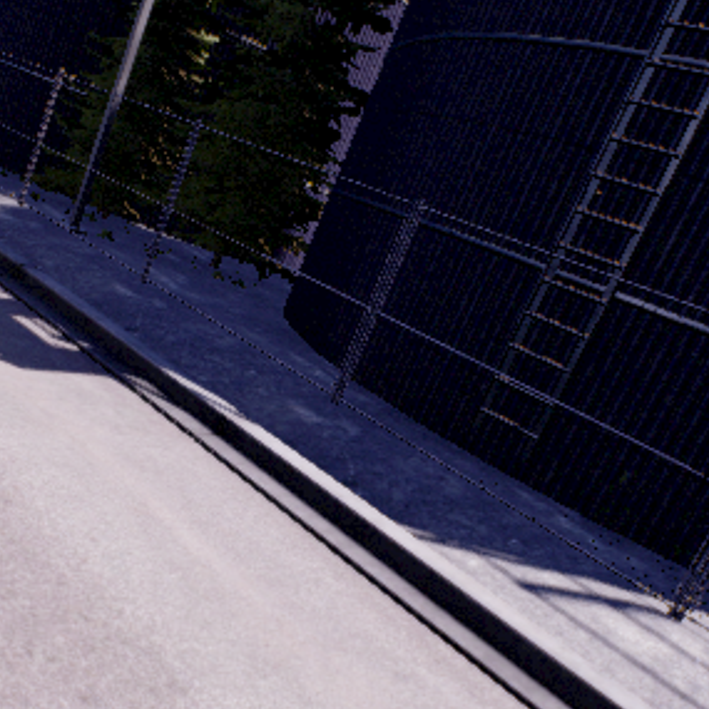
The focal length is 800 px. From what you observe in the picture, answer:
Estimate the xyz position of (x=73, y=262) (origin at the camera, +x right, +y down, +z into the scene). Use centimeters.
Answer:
(-526, -169, 1429)

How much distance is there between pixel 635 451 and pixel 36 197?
50.5 ft

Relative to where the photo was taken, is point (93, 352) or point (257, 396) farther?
point (257, 396)

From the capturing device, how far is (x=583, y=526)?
1107cm

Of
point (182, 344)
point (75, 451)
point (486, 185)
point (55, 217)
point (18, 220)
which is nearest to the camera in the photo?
point (75, 451)

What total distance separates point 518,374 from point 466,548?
4045 millimetres

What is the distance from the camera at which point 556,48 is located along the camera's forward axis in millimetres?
12550

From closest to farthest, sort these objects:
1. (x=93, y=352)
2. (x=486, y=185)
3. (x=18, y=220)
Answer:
(x=93, y=352) → (x=486, y=185) → (x=18, y=220)

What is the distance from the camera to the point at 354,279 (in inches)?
588

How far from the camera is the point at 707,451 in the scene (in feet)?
36.4

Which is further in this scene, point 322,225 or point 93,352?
point 322,225

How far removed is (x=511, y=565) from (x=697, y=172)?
5.95m

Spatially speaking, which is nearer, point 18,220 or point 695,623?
point 695,623

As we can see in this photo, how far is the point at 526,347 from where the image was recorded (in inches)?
478

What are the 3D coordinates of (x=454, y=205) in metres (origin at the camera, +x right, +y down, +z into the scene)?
(1.52, -2.39, 13.34)

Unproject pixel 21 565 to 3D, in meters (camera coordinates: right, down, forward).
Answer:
(-2.10, 1.33, 4.70)

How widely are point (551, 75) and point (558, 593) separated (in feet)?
25.6

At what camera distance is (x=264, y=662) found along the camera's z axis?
4.89 meters

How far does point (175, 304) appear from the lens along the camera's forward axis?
1412cm

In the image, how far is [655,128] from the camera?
11488 millimetres

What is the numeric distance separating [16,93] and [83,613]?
2272 centimetres

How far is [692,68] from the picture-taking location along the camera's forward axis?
11.0 m

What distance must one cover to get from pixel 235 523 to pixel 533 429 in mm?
6398
